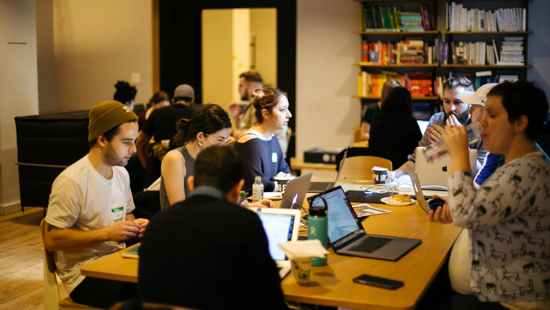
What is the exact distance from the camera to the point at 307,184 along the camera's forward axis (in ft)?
7.73

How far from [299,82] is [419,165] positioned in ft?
12.2

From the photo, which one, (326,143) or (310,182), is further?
(326,143)

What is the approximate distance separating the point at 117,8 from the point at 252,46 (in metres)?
3.64

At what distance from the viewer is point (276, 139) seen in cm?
338

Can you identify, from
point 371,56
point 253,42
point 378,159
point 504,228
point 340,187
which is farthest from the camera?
point 253,42

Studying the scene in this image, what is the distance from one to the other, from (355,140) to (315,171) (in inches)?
26.1

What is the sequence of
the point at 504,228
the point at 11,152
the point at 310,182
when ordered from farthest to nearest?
the point at 11,152, the point at 310,182, the point at 504,228

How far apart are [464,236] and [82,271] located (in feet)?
4.85

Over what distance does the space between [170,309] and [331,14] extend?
5846 millimetres

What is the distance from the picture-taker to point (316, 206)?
5.46 feet

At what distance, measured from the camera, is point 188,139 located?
8.42 ft

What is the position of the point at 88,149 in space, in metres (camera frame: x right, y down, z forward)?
(-1.85, -0.05, 4.46)

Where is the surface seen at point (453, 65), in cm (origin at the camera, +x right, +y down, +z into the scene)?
(227, -114, 572)

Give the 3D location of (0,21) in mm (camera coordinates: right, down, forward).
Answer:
(-2930, -1421, 4809)

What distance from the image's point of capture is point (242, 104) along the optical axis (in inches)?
266

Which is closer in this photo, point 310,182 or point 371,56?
point 310,182

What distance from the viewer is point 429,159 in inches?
78.9

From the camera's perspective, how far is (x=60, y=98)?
7.22 meters

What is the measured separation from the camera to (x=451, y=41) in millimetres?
5875

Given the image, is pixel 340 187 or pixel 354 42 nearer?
pixel 340 187

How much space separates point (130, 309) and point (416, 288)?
901mm

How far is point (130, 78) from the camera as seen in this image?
6.85 metres
